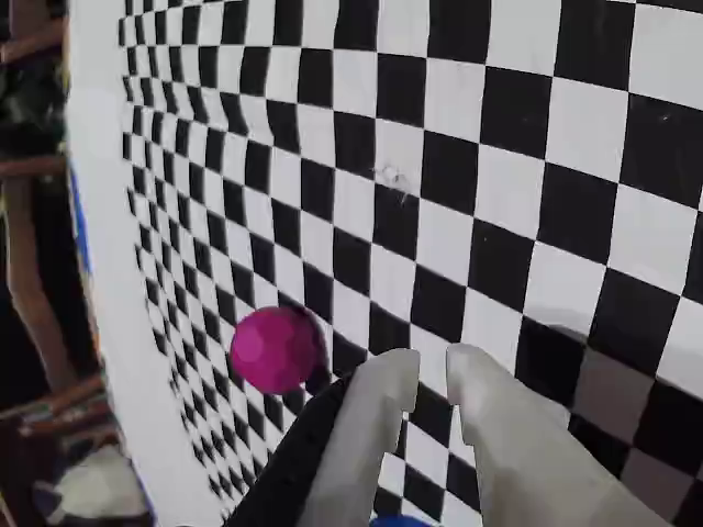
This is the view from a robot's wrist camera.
Which lies at a shorter distance from the camera: point <248, 407> or point <390, 194>? Reply in plain English.
=> For point <248, 407> versus point <390, 194>, closer to the camera is point <390, 194>.
Straight-line distance, point <586, 79> to point <390, 194>? Round it. Reply in plain English.
=> Point <586, 79> and point <390, 194> sit about 8cm from each other.
camera to point <586, 79> distance pls
Round it. Reply in plain English.
=> The distance from the camera to point <586, 79> comes out to 12cm.
